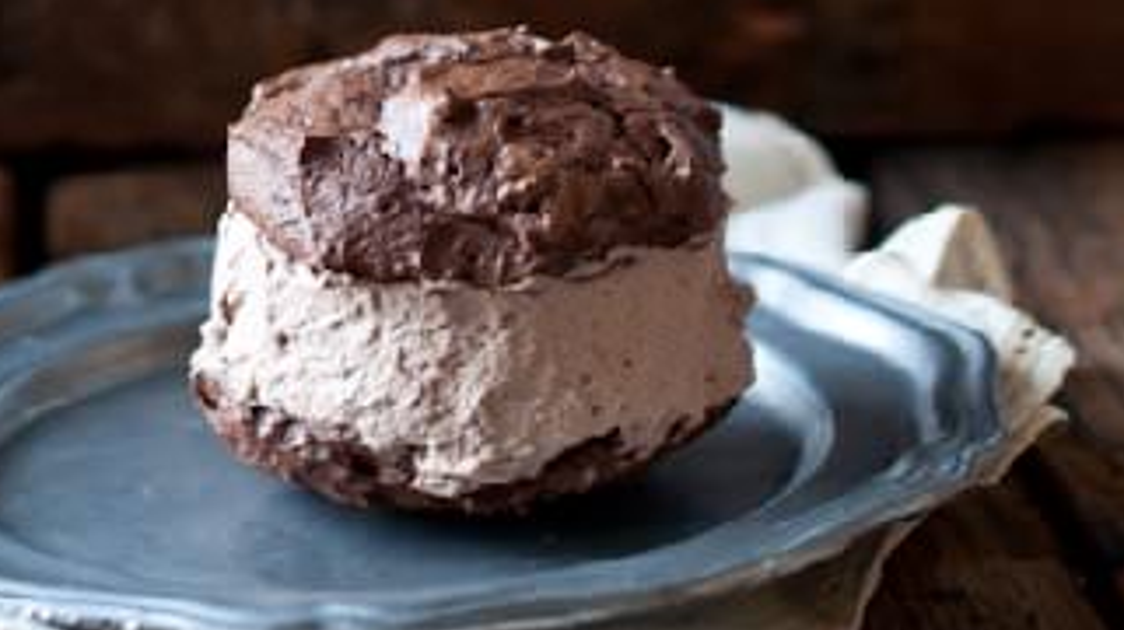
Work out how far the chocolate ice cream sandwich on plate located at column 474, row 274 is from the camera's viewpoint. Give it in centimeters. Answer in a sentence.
Looking through the camera, the chocolate ice cream sandwich on plate located at column 474, row 274 is about 79.5 centimeters away.
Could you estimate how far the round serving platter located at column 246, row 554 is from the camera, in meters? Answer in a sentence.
The estimated depth of the round serving platter located at column 246, row 554 from the camera is 0.804 meters.
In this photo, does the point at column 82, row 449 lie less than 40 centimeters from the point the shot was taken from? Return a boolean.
False
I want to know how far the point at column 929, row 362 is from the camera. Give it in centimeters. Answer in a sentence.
Relative to the camera, the point at column 929, row 362 sits at a depth of 84.8 centimeters.
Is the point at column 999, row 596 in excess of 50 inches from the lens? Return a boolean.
False
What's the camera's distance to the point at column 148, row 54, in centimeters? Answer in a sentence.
The point at column 148, row 54 sits 110.3 centimeters from the camera.
